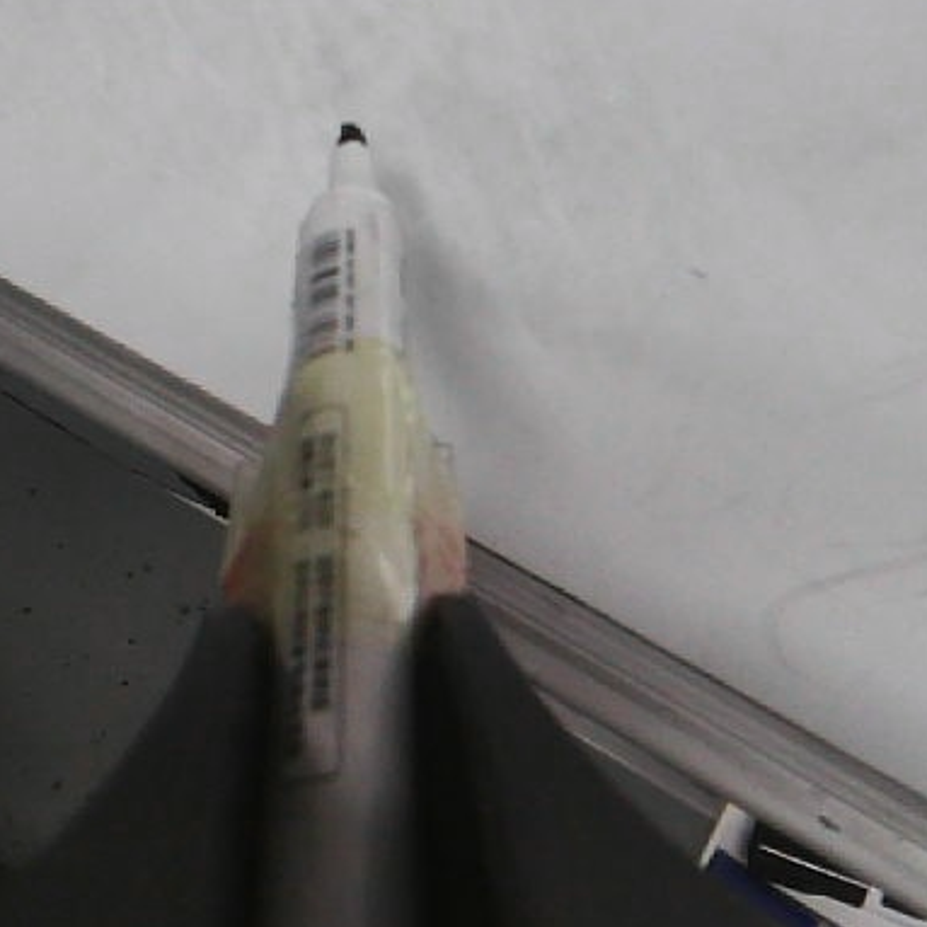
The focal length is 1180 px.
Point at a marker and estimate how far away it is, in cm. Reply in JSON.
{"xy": [347, 516], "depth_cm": 11.6}
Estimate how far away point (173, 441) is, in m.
0.253
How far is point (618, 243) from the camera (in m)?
0.189
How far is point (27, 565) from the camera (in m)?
1.140
